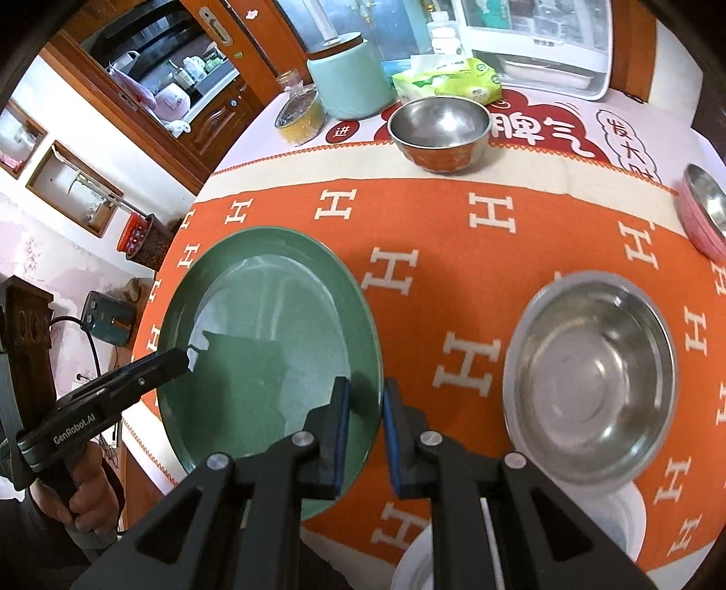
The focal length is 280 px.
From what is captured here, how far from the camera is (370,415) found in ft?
0.375

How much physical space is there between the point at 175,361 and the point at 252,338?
6.4cm

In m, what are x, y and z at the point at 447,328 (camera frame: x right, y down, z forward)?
(0.068, 0.014, 0.220)

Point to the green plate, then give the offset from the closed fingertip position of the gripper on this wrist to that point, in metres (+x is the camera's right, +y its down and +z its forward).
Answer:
(272, 336), offset (-0.052, -0.023, 0.020)

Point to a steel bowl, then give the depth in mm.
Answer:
[590,377], 163 mm

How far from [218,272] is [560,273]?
0.273 m

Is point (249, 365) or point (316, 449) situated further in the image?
point (249, 365)

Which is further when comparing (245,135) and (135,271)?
(135,271)

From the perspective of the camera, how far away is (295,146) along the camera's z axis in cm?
38.8

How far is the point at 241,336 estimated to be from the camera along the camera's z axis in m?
0.157

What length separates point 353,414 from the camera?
0.124 metres

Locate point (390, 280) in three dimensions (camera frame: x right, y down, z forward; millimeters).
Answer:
(24, -29, 251)

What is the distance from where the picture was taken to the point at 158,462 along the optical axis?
0.279 meters

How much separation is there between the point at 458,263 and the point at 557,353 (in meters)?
0.116

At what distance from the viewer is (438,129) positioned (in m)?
0.258

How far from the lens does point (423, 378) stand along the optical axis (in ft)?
0.701

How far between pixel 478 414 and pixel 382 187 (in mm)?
252

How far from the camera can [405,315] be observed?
0.774 ft

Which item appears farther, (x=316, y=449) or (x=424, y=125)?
(x=424, y=125)
